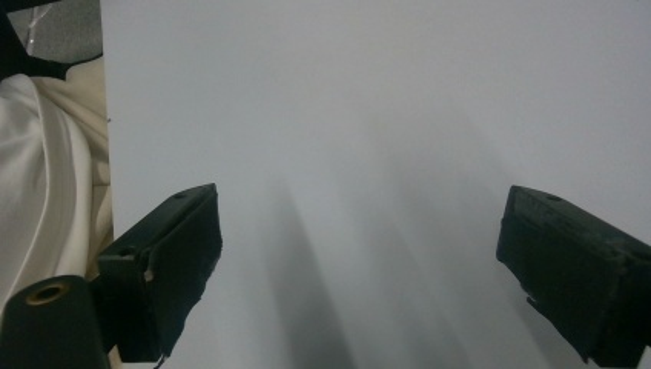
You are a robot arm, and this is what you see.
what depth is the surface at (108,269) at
Approx. 0.060m
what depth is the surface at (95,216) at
Approx. 0.213m
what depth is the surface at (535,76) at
Approx. 0.177m
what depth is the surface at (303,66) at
Approx. 0.196m
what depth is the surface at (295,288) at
Approx. 0.134m
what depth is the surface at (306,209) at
Approx. 0.151m
